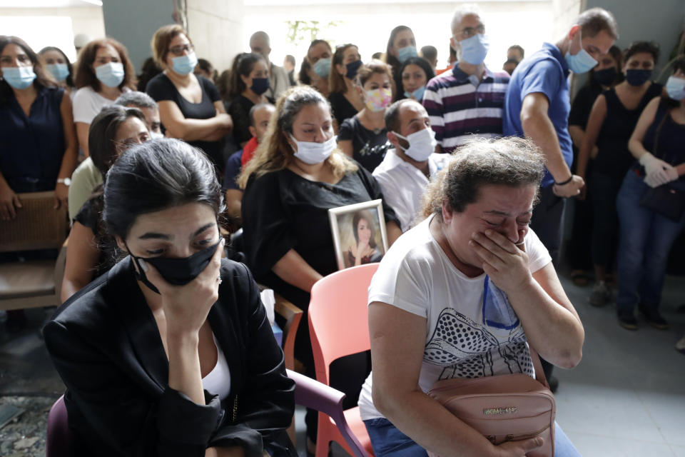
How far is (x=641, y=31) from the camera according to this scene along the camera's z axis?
4.09 m

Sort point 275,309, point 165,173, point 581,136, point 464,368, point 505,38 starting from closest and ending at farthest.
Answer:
point 165,173, point 464,368, point 275,309, point 581,136, point 505,38

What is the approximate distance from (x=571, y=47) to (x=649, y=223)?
1545mm

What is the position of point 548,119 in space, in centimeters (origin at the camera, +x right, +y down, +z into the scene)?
(105, -55, 242)

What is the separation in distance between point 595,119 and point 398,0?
19.6 feet

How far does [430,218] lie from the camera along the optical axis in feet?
4.80

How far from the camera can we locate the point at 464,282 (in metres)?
1.30

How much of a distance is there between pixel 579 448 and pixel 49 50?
16.1ft

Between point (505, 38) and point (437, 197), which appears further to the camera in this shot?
point (505, 38)

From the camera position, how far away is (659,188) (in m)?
3.21

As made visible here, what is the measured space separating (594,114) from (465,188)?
314 cm

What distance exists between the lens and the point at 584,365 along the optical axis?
115 inches

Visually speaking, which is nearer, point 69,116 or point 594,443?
point 594,443

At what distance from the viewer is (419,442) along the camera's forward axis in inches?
47.8

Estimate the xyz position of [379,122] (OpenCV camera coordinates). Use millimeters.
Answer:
(250, -708, 3182)

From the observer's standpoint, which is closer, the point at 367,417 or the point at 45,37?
the point at 367,417

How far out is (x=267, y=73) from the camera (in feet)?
12.6

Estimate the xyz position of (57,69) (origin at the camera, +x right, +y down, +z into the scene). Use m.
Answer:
(-2.47, -1.37, 4.12)

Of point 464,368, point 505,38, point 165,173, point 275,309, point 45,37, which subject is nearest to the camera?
point 165,173

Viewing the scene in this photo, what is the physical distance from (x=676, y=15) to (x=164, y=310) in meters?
4.80

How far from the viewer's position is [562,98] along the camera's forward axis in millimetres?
2574

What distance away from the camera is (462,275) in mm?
1308

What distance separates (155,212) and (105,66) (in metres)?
2.52
